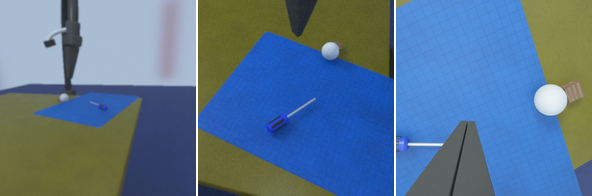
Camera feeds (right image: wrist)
| fingers-to-screwdriver vertical offset, gripper frame | 0.084 m down |
| distance from fingertips to the block | 0.185 m |
| Euclidean distance to the ball from fingertips | 0.134 m |
| depth reading for the screwdriver | 0.253 m |
| the screwdriver L-R distance from jaws | 0.109 m to the left |
